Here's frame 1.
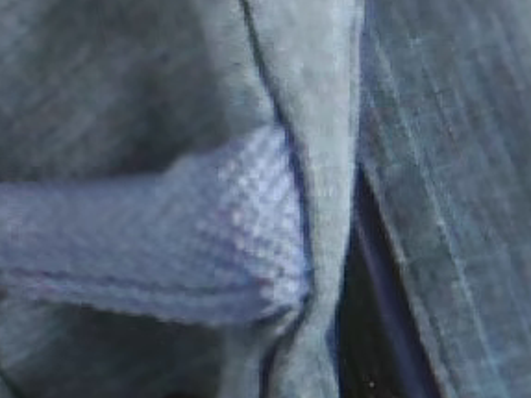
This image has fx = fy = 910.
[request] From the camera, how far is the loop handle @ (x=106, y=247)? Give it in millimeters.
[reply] 111
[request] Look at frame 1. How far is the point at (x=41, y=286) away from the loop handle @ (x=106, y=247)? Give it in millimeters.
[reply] 14
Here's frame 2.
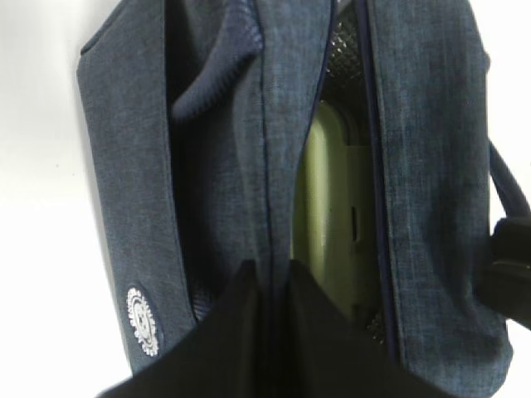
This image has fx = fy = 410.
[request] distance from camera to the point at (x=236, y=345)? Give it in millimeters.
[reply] 74
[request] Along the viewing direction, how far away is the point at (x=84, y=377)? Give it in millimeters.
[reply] 294
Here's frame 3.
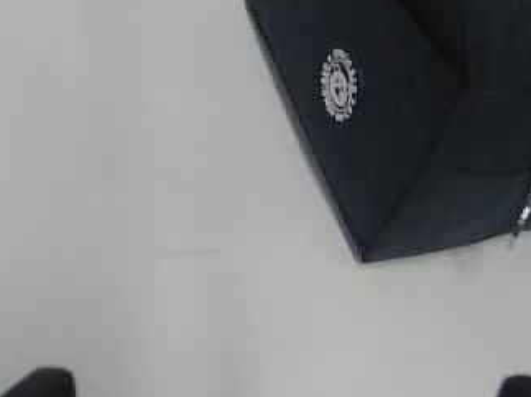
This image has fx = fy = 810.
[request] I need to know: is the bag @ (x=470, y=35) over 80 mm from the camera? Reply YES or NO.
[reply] YES.
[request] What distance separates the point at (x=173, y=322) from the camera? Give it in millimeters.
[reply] 243
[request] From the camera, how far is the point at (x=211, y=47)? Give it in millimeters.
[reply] 311
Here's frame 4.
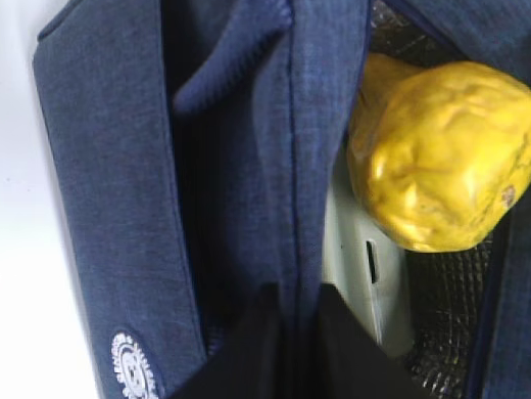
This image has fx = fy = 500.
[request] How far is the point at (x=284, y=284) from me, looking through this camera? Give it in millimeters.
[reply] 103
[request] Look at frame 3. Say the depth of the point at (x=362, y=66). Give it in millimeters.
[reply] 234
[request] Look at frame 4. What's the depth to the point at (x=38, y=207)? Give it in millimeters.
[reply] 198
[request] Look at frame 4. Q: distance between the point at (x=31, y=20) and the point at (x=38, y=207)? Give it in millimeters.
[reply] 72
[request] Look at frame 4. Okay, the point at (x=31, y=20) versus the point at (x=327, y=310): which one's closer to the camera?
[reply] point at (x=327, y=310)
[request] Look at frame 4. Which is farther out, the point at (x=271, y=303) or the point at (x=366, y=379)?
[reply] point at (x=271, y=303)
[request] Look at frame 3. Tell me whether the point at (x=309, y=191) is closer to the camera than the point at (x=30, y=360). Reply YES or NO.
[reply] NO.
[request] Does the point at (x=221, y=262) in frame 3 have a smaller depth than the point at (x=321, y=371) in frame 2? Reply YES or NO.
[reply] NO.
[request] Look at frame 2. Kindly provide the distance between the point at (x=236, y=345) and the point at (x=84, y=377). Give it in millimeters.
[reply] 275
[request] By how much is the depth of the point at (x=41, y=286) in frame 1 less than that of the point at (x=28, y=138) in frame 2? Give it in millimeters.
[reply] 164
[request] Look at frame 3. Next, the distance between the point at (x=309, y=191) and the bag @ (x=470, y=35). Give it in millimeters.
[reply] 95
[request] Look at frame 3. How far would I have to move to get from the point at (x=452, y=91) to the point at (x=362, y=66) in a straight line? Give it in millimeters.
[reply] 41
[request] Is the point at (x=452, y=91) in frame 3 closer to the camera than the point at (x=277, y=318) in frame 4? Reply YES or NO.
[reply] NO.
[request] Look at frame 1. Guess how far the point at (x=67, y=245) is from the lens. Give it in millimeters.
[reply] 114
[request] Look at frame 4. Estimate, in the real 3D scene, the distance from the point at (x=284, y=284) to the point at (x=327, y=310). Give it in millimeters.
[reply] 10
